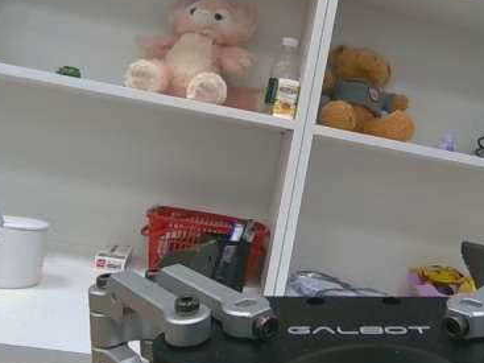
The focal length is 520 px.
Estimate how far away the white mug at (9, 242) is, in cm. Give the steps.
True span ≈ 10.6 cm
Opposite edges: (3, 288), (14, 216)
Span in the image = √((14 − 3)² + (288 − 216)²) = 73 px
Depth = focal length × true span / span in the image = 520 × 10.6 / 73 = 75.5 cm
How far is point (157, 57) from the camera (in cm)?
107.7
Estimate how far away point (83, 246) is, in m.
1.13
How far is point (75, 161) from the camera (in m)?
1.14
